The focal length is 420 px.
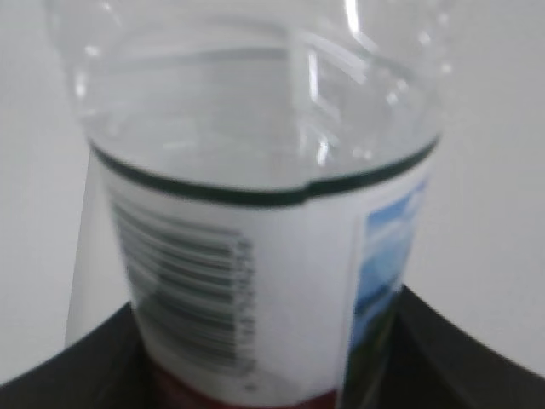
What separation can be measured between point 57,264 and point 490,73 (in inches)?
16.71

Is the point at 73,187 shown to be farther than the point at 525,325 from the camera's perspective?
Yes

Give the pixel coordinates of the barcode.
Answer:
(184,290)

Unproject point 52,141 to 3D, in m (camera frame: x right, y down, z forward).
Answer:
(-0.223, -0.048, 0.423)

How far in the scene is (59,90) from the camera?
0.448 metres

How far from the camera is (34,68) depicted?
16.26 inches

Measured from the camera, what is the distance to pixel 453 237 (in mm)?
325

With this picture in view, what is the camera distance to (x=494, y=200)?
31.8cm

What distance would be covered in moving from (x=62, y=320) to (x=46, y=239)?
8.4 cm

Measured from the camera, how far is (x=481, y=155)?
323 mm

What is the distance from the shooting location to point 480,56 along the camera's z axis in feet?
1.084

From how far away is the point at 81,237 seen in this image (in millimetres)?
405

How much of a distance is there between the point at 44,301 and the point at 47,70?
9.08 inches

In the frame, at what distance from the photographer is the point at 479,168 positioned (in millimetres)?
322

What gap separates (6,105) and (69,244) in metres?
0.144

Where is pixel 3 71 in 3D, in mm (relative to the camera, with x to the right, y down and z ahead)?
(-240, -105, 374)

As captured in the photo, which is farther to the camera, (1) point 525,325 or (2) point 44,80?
(2) point 44,80
